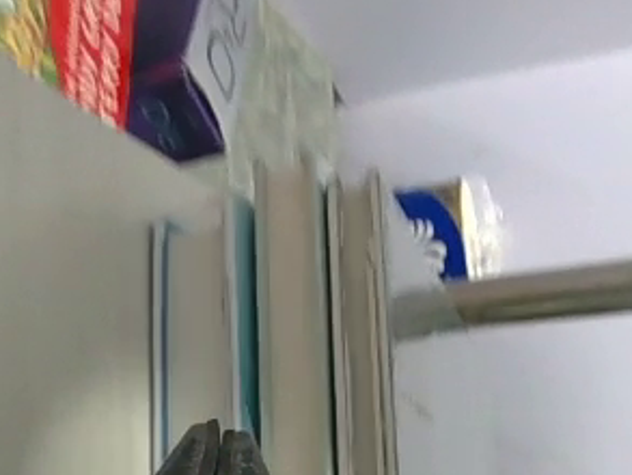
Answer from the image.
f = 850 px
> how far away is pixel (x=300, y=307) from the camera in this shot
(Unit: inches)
Estimated at 8.4 in.
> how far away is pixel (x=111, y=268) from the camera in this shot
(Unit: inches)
Estimated at 8.1 in.
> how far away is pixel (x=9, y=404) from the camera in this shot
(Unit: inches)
Estimated at 6.2 in.
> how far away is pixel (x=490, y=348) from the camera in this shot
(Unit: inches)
Estimated at 27.6 in.
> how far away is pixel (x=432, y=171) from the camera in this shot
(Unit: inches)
Estimated at 29.0 in.
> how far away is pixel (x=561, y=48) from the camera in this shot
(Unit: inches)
Estimated at 27.6 in.
